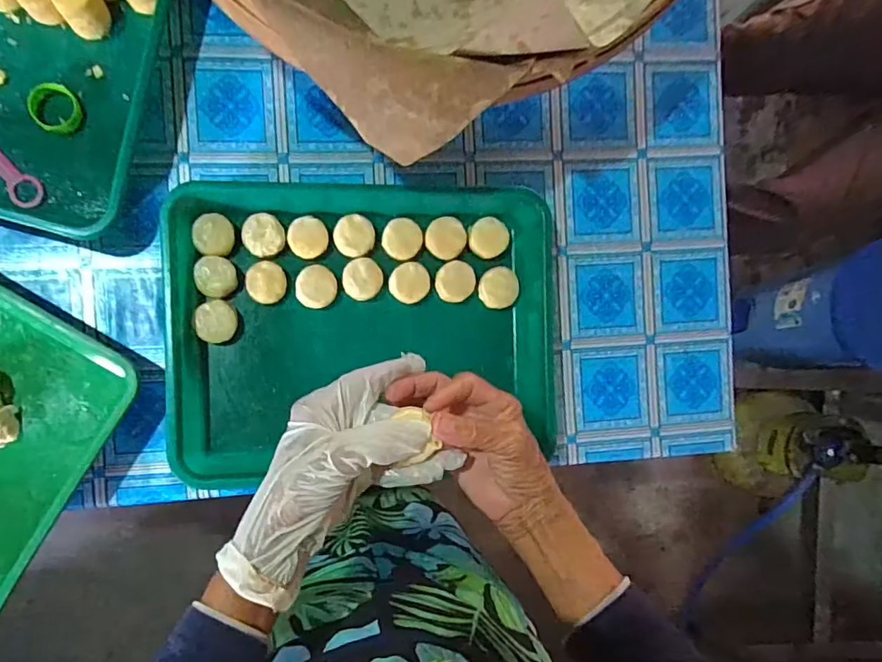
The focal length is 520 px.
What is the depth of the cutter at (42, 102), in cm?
48.3
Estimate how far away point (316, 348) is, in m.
0.49
